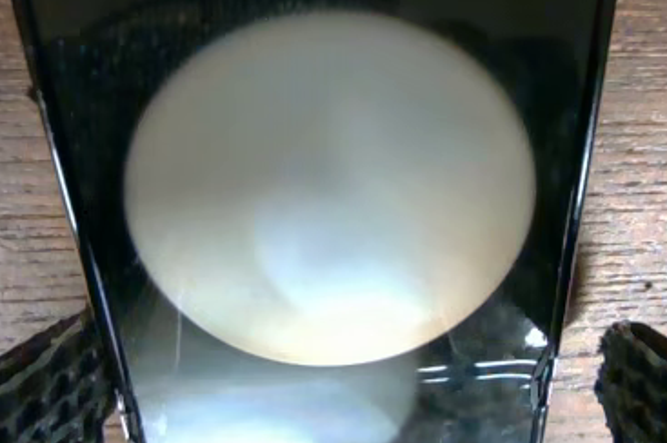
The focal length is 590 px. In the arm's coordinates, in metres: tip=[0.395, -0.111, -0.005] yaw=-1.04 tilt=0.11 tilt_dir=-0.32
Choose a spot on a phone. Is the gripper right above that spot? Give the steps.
Phone: at (335, 177)
Going straight down, the gripper lands at: (365, 350)
Gap right in the picture ≈ -0.004 m
Gap up in the picture ≈ 0.034 m
Picture right, in the arm's axes = (cos(yaw), sin(yaw)) = (cos(-1.04), sin(-1.04)) = (0.506, -0.862)
Picture up, in the arm's axes = (-sin(yaw), cos(yaw)) = (0.862, 0.506)
Move = gap right * picture right + gap up * picture up = -0.004 * (0.506, -0.862) + 0.034 * (0.862, 0.506) = (0.027, 0.021) m
Goal = tip + move = (0.395, -0.111) + (0.027, 0.021) = (0.422, -0.090) m
Distance to move = sqrt(0.027^2 + 0.021^2) = 0.034 m
Lined up (within 0.02 m)? 0.034 >= 0.02, so no
